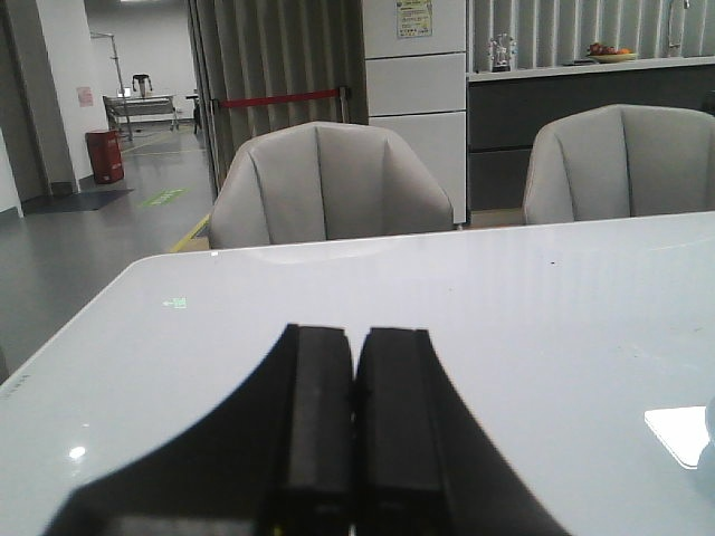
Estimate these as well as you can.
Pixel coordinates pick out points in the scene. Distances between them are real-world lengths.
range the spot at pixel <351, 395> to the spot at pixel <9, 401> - 542mm
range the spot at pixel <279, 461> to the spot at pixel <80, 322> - 690mm
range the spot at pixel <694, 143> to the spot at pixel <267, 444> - 1194mm
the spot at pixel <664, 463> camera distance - 372mm
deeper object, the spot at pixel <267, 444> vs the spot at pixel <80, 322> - The spot at pixel <80, 322>
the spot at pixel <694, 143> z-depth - 1053mm
